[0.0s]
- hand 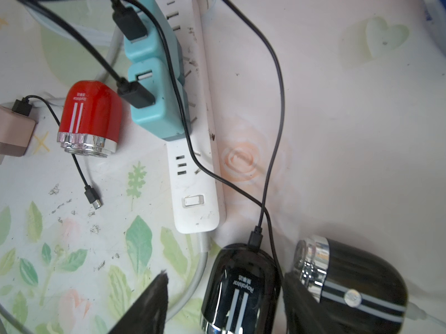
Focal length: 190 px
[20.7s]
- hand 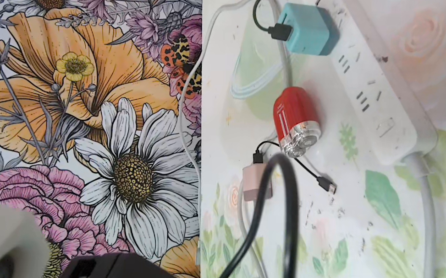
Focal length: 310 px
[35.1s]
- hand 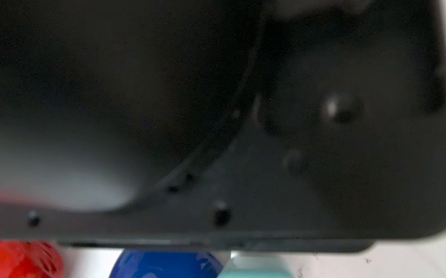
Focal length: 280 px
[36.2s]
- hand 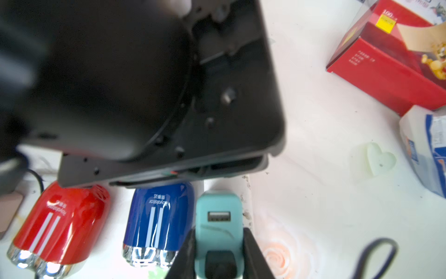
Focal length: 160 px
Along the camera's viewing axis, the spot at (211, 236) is 7.4cm out.
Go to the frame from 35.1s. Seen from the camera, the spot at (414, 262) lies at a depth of 14.1cm.
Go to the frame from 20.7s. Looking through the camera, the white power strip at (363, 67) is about 24.1cm away.
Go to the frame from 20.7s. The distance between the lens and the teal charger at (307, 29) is 25.6cm.
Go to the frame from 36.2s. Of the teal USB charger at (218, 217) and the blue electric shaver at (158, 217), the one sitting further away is the blue electric shaver.
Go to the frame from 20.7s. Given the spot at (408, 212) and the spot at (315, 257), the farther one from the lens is the spot at (315, 257).
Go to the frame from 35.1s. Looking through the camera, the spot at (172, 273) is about 12.2cm away.
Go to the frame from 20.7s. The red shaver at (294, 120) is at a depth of 32.3cm.
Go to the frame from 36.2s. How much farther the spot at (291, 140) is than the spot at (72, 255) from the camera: 4.9cm.
